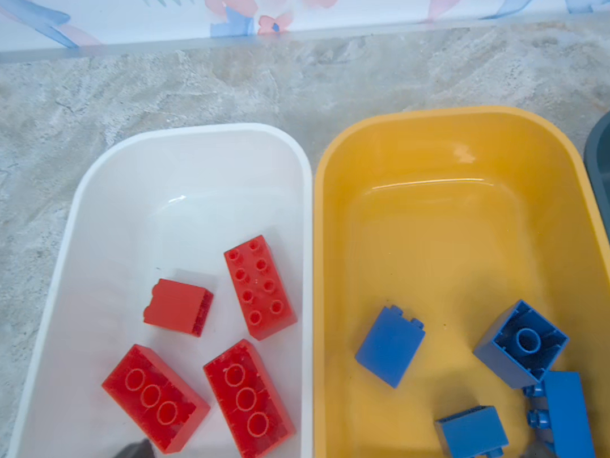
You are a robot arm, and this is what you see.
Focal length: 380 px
If the long red lego located at (239, 381) is pushed straight away from the blue brick located at (386, 353), which way does the long red lego located at (239, 381) slide in the image, right or left?

left

If you flipped this picture across its horizontal axis, on which side of the blue brick located at (386, 353) would the long red lego located at (239, 381) be: right or left?

left

Pushed sideways the short way to the frame's border, which border does the yellow tub located at (458, 223) hit, left or right?

right

